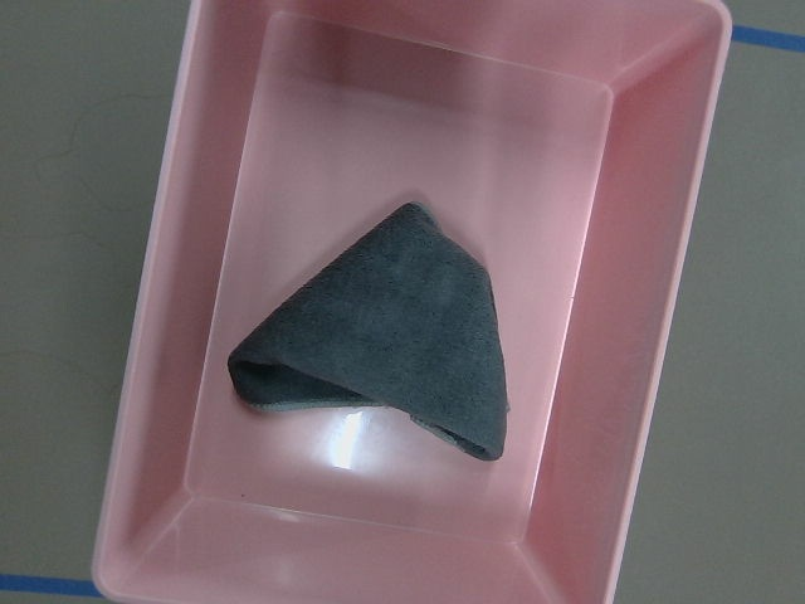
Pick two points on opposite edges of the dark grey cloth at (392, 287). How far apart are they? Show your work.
Actual span ≈ 13.0 cm
Edges: (365, 406), (412, 202)
Span in the image = √((412 − 365)² + (406 − 202)²) = 209 px
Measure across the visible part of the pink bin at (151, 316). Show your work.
Actual span ≈ 24.6 cm
Edges: (147, 253), (665, 343)
Span in the image = √((665 − 147)² + (343 − 253)²) = 526 px
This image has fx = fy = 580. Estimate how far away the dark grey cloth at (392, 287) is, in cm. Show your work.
Depth = focal length × actual span ÷ span in the image = 580 × 13.0 ÷ 209 = 36.1 cm
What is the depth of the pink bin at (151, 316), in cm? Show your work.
Depth = focal length × actual span ÷ span in the image = 580 × 24.6 ÷ 526 = 27.1 cm
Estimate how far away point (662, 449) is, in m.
0.392
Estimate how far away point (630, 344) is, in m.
0.307
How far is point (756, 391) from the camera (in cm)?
39.5
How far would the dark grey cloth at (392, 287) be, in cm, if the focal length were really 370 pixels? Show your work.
Depth = focal length × actual span ÷ span in the image = 370 × 13.0 ÷ 209 = 23.0 cm
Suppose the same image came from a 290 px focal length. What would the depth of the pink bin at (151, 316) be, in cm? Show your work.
Depth = focal length × actual span ÷ span in the image = 290 × 24.6 ÷ 526 = 13.6 cm
